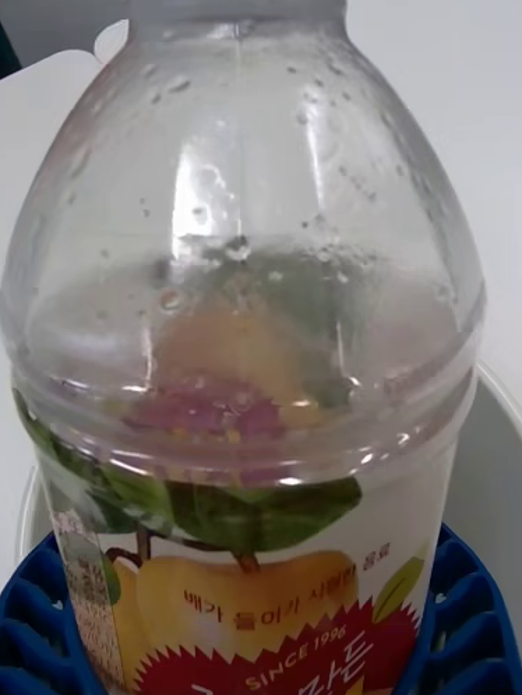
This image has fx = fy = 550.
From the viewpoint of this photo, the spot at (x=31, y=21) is 113.4 centimetres away.
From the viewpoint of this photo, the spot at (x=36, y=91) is 61.8 centimetres away.
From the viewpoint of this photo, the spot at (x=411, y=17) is 62.0 centimetres away.
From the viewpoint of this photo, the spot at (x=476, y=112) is 56.6 centimetres away.
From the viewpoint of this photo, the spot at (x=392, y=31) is 61.4 centimetres away.
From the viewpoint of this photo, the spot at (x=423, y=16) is 62.0 centimetres away.
